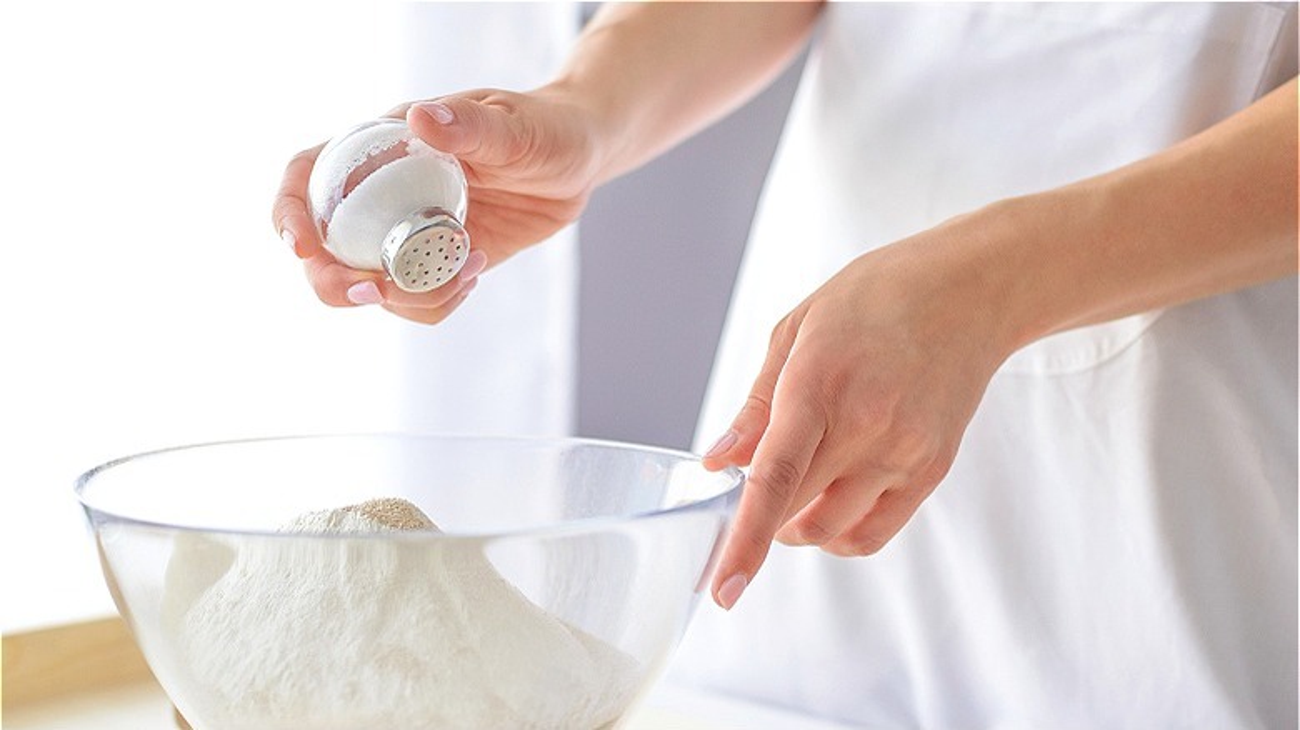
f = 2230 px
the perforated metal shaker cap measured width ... 4 cm
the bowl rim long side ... 22 cm
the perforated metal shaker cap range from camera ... 92 cm
